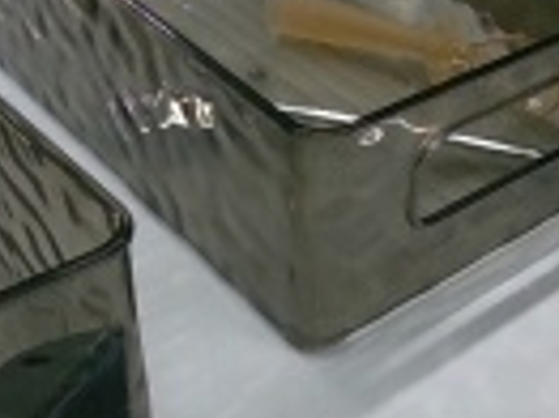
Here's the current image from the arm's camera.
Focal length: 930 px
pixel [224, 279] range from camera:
29.0 cm
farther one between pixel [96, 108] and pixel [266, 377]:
pixel [96, 108]
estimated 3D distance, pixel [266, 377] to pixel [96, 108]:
11.3 cm
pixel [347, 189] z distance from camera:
23.2 cm
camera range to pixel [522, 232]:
30.1 cm
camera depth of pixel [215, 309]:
28.0 cm
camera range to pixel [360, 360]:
26.3 cm
